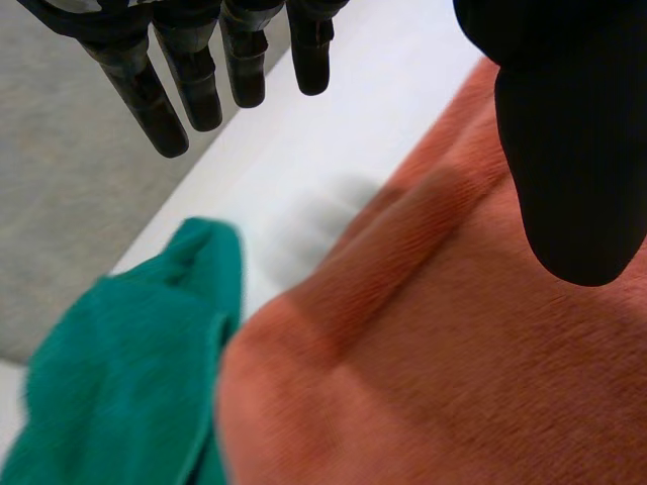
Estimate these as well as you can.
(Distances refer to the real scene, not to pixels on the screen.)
The Euclidean distance from pixel (x=42, y=92) to pixel (x=431, y=258) measures 48.5 centimetres.
Pixel (x=313, y=207) and pixel (x=66, y=398) sit about 21.0 centimetres from each other.
Pixel (x=431, y=258) sits 18.8 centimetres from the camera.
